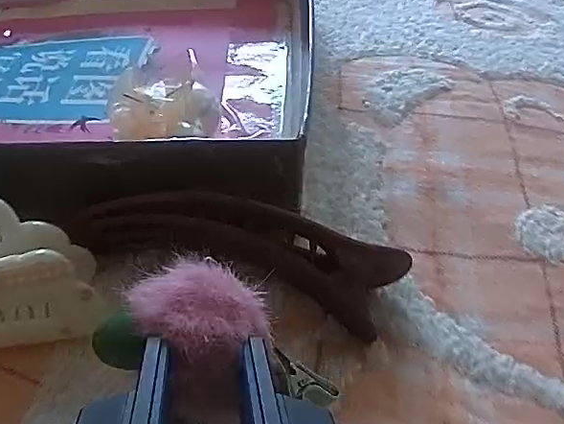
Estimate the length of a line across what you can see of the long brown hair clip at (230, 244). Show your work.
Physical span ≈ 9.0 cm
Endpoints: (103, 203), (374, 291)
Span in pixels = √((374 - 103)² + (291 - 203)²) = 285 px
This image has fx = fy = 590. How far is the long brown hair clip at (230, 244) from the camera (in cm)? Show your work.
Depth = focal length · physical span / span in pixels = 590 · 9.0 / 285 = 18.6 cm
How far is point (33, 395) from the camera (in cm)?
15.4
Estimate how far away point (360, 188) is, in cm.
21.2
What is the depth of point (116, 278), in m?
0.19
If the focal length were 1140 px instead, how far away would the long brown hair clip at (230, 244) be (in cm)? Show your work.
Depth = focal length · physical span / span in pixels = 1140 · 9.0 / 285 = 36.0 cm
